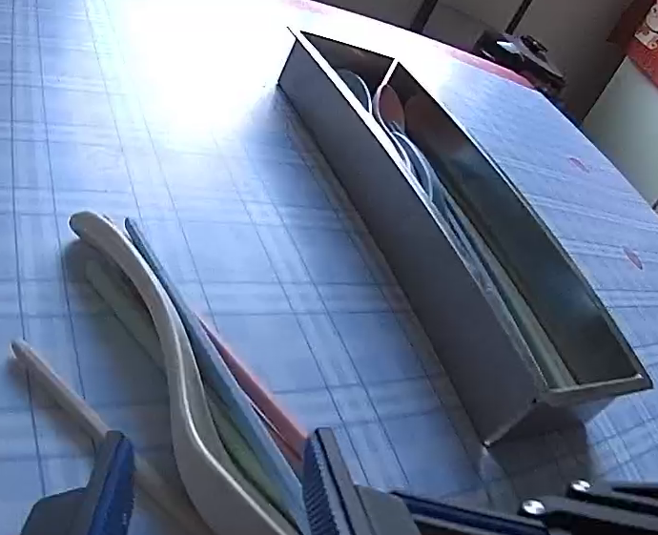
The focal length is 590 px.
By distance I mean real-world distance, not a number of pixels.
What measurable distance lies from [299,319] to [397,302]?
0.057 m

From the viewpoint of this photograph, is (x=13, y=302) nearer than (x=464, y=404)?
Yes

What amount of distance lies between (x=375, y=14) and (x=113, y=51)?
4.300 feet

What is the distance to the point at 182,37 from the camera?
379 millimetres

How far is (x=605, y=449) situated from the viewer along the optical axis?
264mm

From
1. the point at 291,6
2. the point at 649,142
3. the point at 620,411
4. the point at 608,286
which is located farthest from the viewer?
the point at 649,142

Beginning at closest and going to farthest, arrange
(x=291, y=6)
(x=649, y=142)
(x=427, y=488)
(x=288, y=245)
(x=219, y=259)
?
(x=427, y=488) < (x=219, y=259) < (x=288, y=245) < (x=291, y=6) < (x=649, y=142)

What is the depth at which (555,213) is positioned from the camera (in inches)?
17.84

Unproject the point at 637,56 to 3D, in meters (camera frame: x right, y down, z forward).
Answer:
(1.079, -0.714, 1.717)

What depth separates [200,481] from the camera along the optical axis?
0.139 meters

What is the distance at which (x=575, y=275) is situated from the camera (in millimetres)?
285

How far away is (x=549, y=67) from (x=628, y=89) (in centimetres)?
61.1

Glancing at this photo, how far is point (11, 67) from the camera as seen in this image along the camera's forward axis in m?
0.267

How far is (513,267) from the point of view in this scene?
0.319 metres

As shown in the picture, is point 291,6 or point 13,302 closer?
point 13,302

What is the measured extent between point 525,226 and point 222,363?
0.203 meters

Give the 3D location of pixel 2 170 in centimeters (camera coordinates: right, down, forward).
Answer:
(-13.1, -4.2, 21.1)

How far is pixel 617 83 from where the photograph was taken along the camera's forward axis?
5.932 ft

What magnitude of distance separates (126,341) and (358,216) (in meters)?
0.155

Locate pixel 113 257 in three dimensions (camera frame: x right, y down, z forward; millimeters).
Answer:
(-71, -4, 187)

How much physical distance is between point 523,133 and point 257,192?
15.63 inches

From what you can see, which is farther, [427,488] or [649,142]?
[649,142]

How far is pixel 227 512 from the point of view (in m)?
0.137
